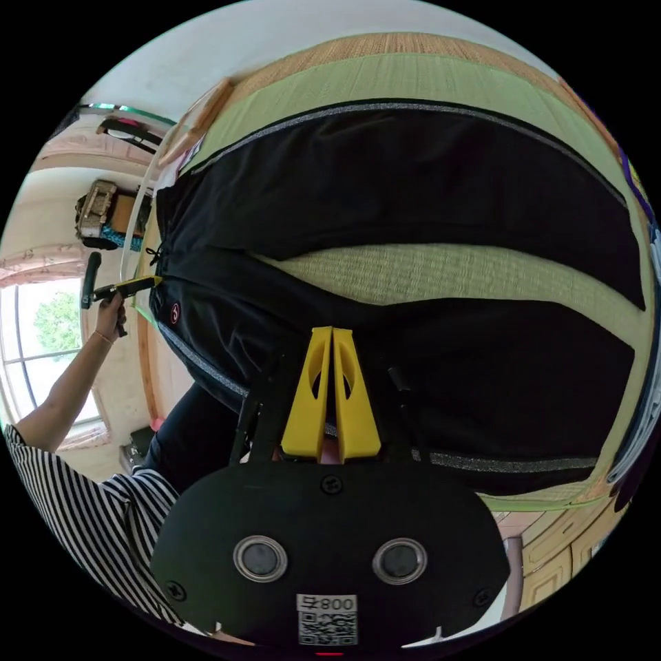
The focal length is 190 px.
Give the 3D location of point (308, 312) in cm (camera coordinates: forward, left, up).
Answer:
(19.9, 2.5, 2.6)

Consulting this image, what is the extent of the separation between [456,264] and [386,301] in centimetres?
7.6

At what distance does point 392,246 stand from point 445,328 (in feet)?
0.30

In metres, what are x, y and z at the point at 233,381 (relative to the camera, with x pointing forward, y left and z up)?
(0.244, 0.137, -0.060)

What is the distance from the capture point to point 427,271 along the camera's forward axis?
160mm

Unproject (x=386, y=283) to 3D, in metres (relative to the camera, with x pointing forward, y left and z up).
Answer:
(0.176, -0.051, 0.051)

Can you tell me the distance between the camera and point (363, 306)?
0.18 meters

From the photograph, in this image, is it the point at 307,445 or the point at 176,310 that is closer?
the point at 307,445

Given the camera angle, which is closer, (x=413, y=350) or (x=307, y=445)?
(x=307, y=445)

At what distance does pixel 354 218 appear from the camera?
7.07 inches

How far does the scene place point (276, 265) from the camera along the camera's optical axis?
22.4 centimetres

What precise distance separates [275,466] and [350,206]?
0.22 m

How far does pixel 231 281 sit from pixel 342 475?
261 millimetres

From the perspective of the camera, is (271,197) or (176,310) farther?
(176,310)

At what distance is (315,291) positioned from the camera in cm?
19.7

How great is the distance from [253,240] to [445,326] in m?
0.25

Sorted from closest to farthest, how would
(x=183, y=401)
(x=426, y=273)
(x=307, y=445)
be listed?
(x=307, y=445) → (x=426, y=273) → (x=183, y=401)

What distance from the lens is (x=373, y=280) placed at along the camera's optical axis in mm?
180

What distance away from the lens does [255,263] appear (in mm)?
228

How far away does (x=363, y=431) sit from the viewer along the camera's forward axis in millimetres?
65

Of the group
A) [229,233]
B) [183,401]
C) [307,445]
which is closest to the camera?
[307,445]

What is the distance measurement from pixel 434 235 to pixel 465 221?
3.6 cm

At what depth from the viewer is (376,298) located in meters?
0.18
